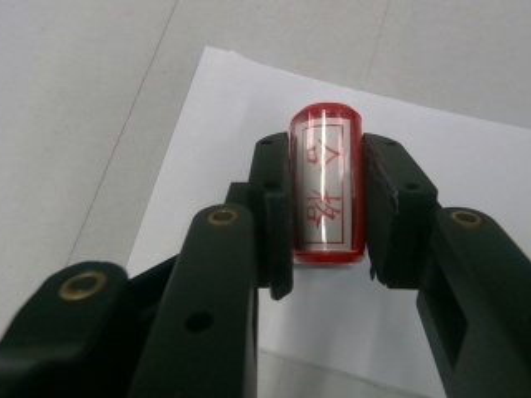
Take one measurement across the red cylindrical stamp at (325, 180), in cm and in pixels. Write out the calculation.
Real size ≈ 4.6 cm
Edge pixels: (325, 103), (327, 262)
Size in pixels = sqrt((327 - 325)^2 + (262 - 103)^2) = 159 px
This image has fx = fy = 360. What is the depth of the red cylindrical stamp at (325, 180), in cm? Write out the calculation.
Depth = focal length * real size / size in pixels = 360 * 4.6 / 159 = 10.4 cm
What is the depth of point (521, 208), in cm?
13.8
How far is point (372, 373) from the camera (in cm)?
12.8
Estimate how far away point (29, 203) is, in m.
0.145
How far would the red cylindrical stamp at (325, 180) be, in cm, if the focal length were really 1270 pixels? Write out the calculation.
Depth = focal length * real size / size in pixels = 1270 * 4.6 / 159 = 36.7 cm
